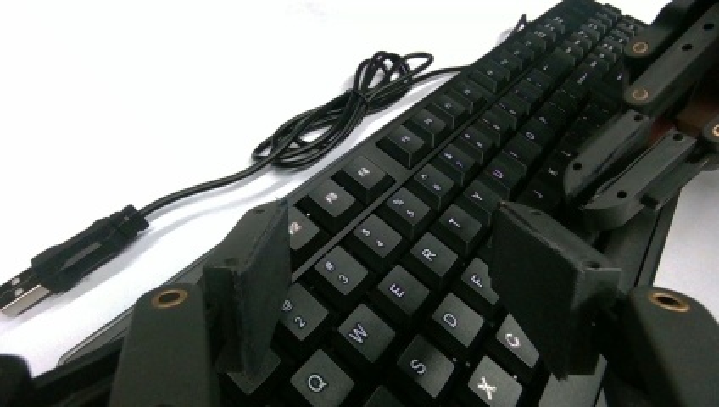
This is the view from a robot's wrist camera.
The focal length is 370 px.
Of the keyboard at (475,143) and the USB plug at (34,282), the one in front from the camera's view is the USB plug.
